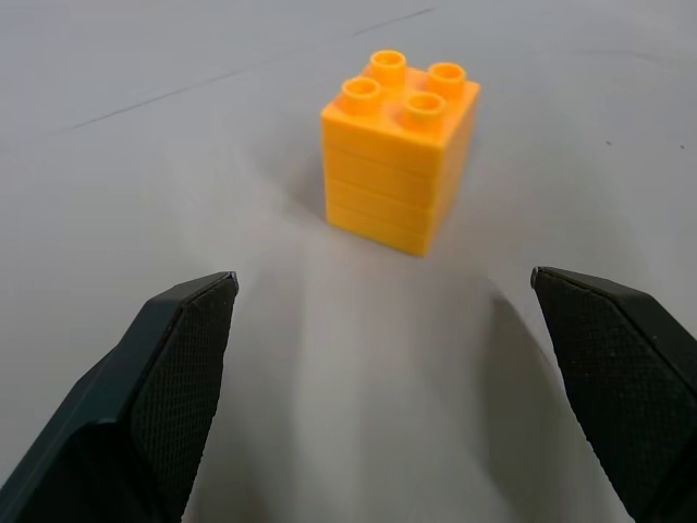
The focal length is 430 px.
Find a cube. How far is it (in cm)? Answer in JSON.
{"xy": [400, 153], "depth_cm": 10.5}
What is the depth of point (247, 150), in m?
0.16
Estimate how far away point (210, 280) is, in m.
0.09
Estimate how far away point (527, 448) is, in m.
0.09
